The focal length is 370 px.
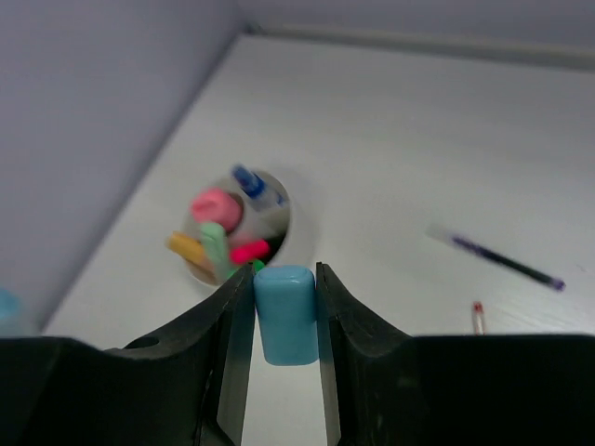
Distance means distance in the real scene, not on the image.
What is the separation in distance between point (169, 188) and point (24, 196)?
0.661 feet

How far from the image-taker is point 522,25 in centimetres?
47.8

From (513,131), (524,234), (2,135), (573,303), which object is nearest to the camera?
(573,303)

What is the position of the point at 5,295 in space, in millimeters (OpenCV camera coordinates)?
(-135, 32, 167)

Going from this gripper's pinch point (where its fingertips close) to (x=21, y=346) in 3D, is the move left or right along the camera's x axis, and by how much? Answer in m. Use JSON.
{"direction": "left", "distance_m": 0.021}

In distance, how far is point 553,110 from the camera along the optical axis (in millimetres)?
431

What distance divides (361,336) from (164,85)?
2.206 feet

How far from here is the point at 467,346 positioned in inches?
1.31

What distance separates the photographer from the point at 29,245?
0.550 metres

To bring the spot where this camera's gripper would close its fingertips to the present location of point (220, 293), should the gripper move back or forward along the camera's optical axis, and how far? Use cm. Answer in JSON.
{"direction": "back", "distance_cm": 3.9}

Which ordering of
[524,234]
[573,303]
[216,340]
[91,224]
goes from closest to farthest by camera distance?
1. [216,340]
2. [573,303]
3. [524,234]
4. [91,224]

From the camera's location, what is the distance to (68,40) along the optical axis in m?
0.505

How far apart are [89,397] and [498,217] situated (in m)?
0.441

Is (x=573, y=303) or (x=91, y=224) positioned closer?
(x=573, y=303)

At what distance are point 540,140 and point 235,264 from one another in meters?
0.375

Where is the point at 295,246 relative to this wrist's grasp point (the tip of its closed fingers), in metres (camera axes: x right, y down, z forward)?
(0.000, 0.004, 0.251)

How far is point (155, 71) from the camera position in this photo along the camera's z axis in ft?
2.031

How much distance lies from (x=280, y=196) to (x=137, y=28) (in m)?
0.395

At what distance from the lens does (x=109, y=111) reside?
0.581 metres

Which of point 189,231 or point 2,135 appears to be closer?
point 189,231

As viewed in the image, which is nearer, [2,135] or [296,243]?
[296,243]

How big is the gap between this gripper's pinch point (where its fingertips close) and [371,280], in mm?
297

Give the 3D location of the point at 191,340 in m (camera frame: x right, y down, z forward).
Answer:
(-0.022, 0.024, 0.076)

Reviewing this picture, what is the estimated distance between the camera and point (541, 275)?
36.4 cm

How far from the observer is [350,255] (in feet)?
1.478

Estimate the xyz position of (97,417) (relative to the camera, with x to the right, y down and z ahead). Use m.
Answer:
(-0.021, 0.020, 0.038)

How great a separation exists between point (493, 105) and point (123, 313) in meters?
0.589
